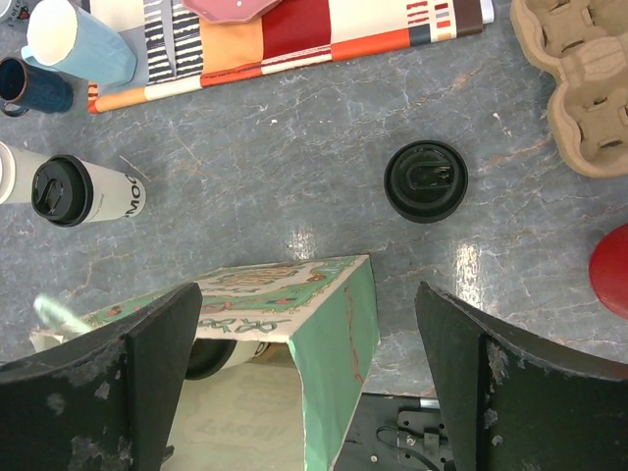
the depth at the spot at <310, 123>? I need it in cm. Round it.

Estimated at 49 centimetres.

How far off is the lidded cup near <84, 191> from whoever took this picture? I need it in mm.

Maybe 459 millimetres.

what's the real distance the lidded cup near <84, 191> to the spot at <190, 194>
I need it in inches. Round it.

Approximately 5 inches.

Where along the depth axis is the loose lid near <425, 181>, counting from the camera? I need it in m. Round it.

0.41 metres, roughly.

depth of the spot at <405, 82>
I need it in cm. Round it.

Estimated at 45 centimetres.

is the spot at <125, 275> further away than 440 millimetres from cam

Yep

